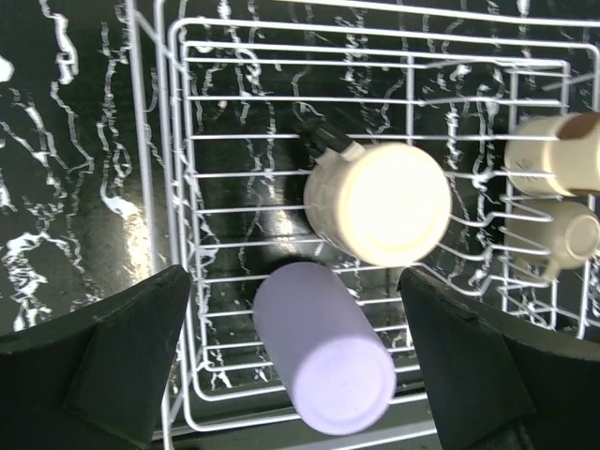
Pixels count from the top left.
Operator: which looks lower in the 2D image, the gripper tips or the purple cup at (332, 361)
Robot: In the 2D image, the purple cup at (332, 361) appears lower than the gripper tips.
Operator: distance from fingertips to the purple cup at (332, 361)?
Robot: About 7.3 centimetres straight-line.
